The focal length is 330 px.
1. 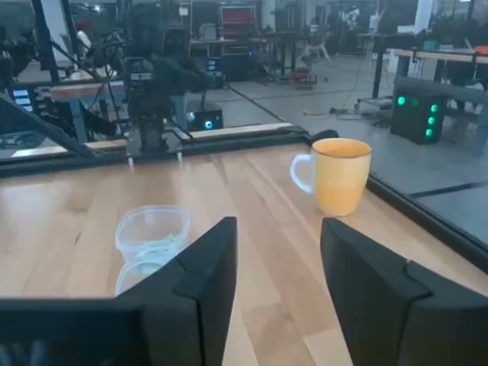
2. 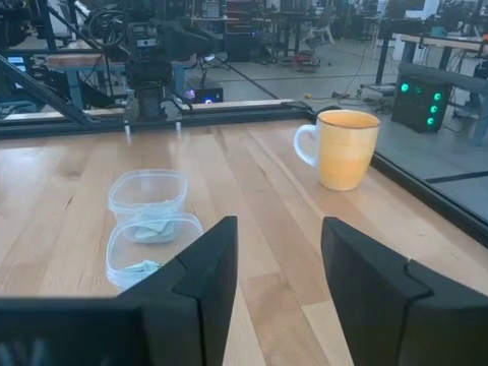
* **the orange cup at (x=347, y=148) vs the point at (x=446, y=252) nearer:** the point at (x=446, y=252)
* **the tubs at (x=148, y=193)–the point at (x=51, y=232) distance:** 4.9 inches
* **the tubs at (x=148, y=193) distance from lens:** 16.3 inches
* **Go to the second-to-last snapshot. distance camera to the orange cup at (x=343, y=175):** 18.7 inches
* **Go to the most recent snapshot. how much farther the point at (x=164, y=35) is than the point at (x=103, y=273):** 8.1 inches
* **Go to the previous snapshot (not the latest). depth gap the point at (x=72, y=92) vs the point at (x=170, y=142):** 46.4 inches
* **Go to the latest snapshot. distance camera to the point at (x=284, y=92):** 176.2 inches
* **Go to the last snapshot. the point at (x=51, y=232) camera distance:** 15.8 inches
